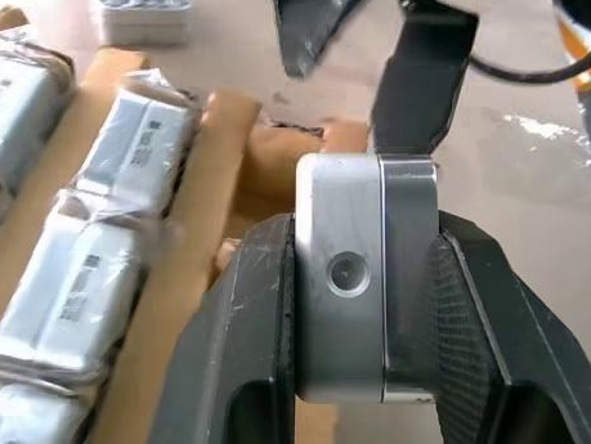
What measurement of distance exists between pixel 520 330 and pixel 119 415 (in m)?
0.105

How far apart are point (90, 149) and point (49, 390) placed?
7.6cm

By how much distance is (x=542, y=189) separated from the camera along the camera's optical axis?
25.1 cm

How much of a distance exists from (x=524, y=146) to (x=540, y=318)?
0.222 m

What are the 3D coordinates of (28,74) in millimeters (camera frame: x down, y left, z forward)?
(-47, 84, 158)

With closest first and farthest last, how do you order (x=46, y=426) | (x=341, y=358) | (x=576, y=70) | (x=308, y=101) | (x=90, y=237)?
(x=341, y=358) → (x=46, y=426) → (x=90, y=237) → (x=576, y=70) → (x=308, y=101)

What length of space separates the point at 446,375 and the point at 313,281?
2.5 cm

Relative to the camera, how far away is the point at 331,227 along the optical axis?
0.281ft

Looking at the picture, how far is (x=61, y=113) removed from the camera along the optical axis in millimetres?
170

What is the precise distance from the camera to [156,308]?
145 mm

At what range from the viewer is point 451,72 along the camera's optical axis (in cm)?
15.2

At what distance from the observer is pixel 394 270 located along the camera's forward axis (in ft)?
0.274

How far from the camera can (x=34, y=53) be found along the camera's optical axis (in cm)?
16.2

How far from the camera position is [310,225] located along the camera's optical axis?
8.6 centimetres

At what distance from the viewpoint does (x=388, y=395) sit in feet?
0.264

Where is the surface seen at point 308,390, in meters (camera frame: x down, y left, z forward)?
(0.026, -0.002, 0.081)

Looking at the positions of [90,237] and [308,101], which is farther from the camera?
[308,101]

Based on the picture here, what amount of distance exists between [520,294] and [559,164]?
8.86 inches

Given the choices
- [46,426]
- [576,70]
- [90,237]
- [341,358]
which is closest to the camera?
[341,358]

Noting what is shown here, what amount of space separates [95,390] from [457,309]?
0.094 metres

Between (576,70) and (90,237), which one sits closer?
(90,237)

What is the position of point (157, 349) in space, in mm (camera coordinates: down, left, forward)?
(35, 37, 140)

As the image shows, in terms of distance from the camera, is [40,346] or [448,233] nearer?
[448,233]
